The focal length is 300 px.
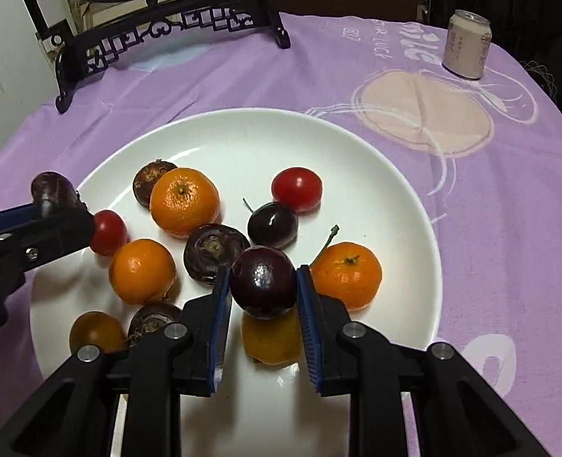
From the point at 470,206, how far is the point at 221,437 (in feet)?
0.75

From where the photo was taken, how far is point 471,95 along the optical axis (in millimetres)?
282

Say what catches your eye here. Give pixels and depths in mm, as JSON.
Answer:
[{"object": "pale drink can", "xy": [467, 45], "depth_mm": 274}, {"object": "white plate", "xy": [250, 136], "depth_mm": 227}, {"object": "dark cherry", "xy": [272, 225], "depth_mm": 169}]

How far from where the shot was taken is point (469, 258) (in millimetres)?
175

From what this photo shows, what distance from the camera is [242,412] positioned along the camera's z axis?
0.13m

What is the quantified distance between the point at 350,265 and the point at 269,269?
0.169 feet

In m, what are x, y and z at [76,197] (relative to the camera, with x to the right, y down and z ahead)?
(-0.097, -0.012, 0.116)

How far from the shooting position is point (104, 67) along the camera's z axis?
1.265 ft

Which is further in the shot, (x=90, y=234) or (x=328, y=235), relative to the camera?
(x=328, y=235)

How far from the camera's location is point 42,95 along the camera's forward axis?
92.1 centimetres

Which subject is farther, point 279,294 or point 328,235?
point 328,235

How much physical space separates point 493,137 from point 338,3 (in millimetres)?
903

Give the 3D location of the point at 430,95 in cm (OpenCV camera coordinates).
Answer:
(17.4, -14.8, 28.3)

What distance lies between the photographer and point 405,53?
0.35 metres

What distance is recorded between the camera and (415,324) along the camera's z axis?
0.433 feet

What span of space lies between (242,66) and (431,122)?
9.89 inches

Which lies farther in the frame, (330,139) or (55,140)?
(55,140)

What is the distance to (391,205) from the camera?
176 mm
